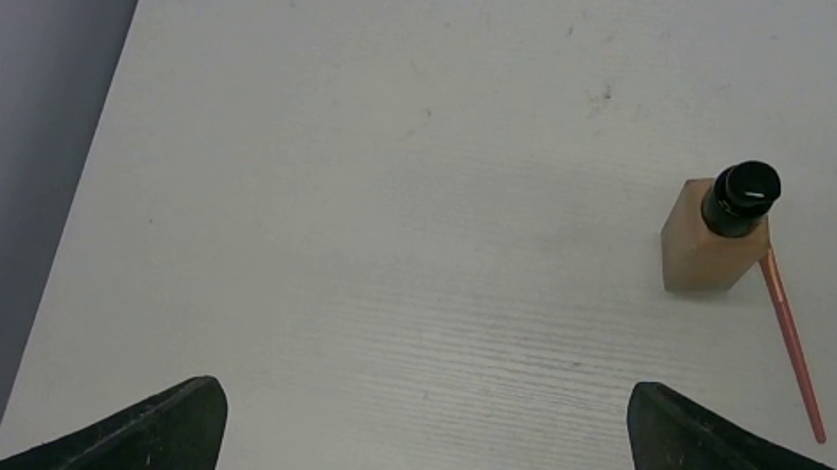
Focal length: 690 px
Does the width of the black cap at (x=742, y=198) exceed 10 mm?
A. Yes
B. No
A. Yes
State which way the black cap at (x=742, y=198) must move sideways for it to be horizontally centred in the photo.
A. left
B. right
A. left
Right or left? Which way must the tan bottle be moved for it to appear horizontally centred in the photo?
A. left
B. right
A. left
